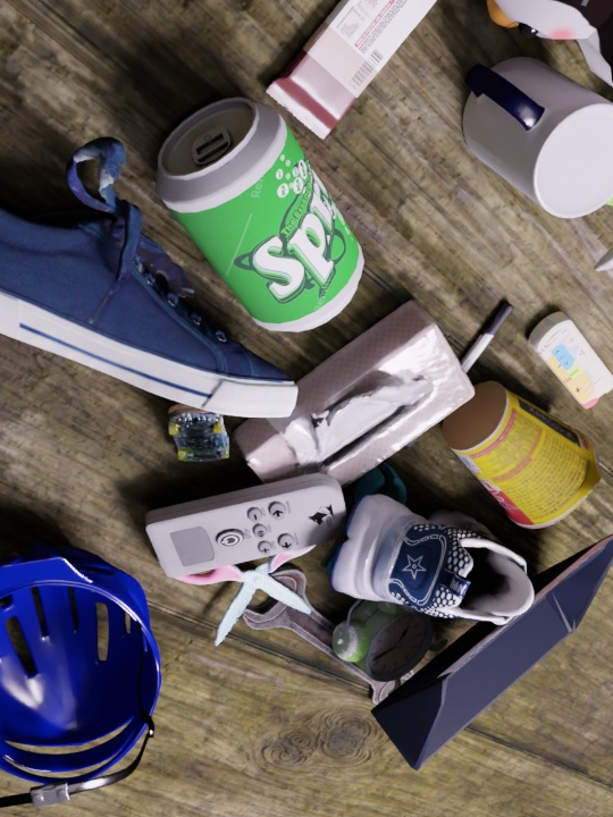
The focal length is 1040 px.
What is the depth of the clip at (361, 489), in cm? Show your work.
Edges: (325, 566), (407, 489)
True size across the line of sight ≈ 9.8 cm
Size in the image = √((407 - 325)² + (566 - 489)²) = 112 px
Depth = focal length · true size / size in the image = 1040 · 9.8 / 112 = 91.0 cm
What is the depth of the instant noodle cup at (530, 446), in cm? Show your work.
Edges: (474, 387), (586, 497)
True size across the line of sight ≈ 13.5 cm
Size in the image = √((586 - 474)² + (497 - 387)²) = 157 px
Depth = focal length · true size / size in the image = 1040 · 13.5 / 157 = 89.4 cm
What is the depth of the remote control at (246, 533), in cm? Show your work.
Edges: (151, 547), (345, 501)
True size across the line of sight ≈ 15.5 cm
Size in the image = √((345 - 151)² + (547 - 501)²) = 199 px
Depth = focal length · true size / size in the image = 1040 · 15.5 / 199 = 81.0 cm
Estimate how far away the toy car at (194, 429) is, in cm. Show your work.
Edges: (167, 432), (227, 432)
True size across the line of sight ≈ 4.4 cm
Size in the image = 227 - 167 = 60 px
Depth = focal length · true size / size in the image = 1040 · 4.4 / 60 = 76.3 cm
